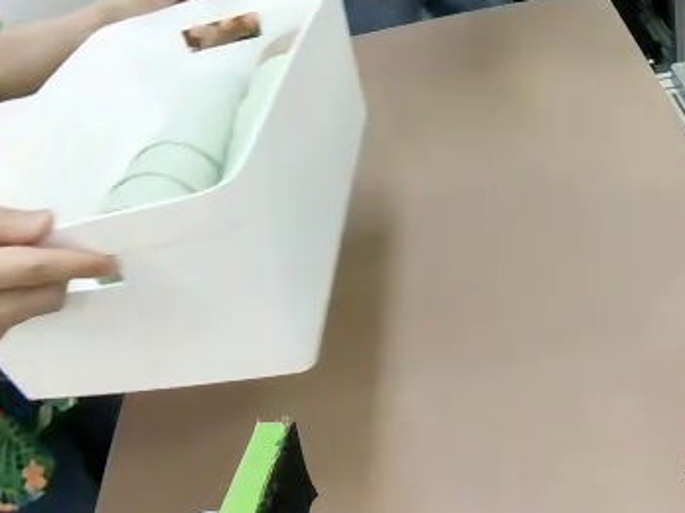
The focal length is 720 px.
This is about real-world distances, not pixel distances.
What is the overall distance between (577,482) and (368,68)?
27.79 inches

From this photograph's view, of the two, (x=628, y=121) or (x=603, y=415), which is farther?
(x=628, y=121)

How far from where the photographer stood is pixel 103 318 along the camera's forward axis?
0.414m

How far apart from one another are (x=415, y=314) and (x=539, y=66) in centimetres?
43.1

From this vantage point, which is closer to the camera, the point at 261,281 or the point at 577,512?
the point at 261,281

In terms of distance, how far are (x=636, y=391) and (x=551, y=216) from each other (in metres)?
0.224

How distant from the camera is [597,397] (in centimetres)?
52.2

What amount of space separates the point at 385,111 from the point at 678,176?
1.293 feet

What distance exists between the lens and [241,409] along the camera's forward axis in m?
0.624

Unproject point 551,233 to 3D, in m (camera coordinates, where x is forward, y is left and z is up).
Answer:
(0.664, -0.200, 0.021)

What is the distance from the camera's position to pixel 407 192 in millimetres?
778

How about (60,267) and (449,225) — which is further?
(449,225)

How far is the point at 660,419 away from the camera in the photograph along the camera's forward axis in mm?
489

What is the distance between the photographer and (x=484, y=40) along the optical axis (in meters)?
0.981

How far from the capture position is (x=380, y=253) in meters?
0.720

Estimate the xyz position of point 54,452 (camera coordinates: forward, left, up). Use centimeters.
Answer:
(67.6, 29.7, -20.1)

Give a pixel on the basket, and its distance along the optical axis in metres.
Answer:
(233, 259), 0.379 metres

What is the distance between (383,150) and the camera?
84.5cm

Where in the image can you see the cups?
(176, 150)
